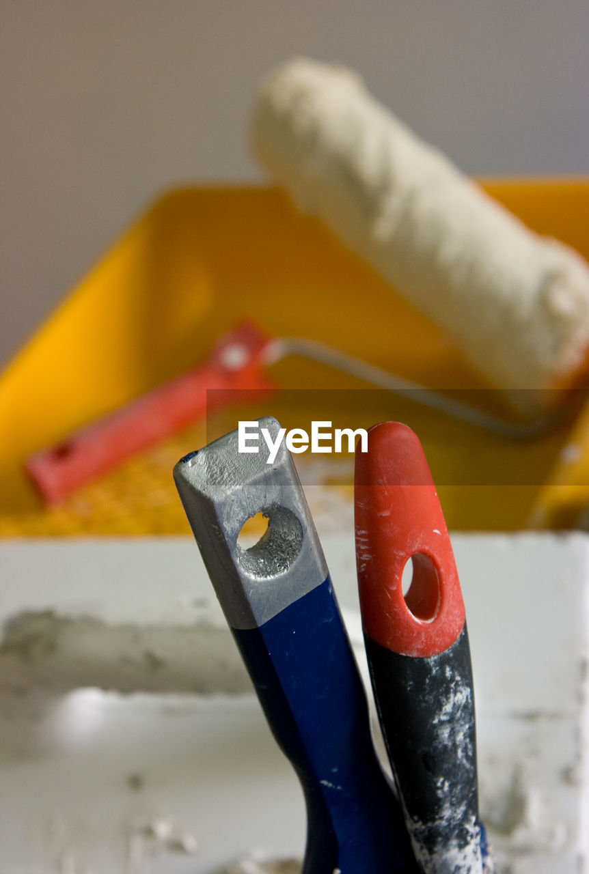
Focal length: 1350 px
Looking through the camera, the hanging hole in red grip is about 31 centimeters away.
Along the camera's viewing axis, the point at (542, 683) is 40 centimeters out.
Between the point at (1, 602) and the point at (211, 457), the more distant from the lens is the point at (1, 602).
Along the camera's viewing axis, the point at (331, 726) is 31 centimeters out.
